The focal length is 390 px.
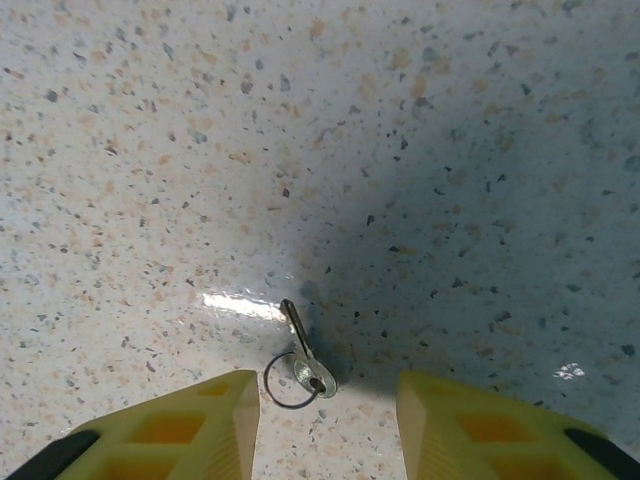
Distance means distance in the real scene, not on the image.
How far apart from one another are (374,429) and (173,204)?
0.08 metres

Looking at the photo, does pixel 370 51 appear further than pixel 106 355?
No

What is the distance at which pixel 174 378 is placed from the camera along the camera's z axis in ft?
0.41

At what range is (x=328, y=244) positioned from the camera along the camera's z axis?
98 millimetres

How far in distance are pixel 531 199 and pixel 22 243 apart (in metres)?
0.15

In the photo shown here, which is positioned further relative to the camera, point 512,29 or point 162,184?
point 162,184

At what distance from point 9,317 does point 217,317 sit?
0.290 feet

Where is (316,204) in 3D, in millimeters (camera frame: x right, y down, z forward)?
(-1, -10, 96)

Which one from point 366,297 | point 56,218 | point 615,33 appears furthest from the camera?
point 56,218

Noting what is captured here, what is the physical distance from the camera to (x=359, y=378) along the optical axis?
0.10 m

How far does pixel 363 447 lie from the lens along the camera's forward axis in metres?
0.11

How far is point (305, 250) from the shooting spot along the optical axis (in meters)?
0.10

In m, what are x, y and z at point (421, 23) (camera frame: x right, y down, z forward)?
(0.021, -0.046, 0.080)

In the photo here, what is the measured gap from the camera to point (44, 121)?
0.378 ft

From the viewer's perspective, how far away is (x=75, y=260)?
0.12 m

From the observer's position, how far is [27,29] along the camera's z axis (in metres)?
0.11

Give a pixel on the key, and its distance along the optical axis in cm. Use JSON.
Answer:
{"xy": [306, 351], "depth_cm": 10.4}

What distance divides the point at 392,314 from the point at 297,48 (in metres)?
0.07
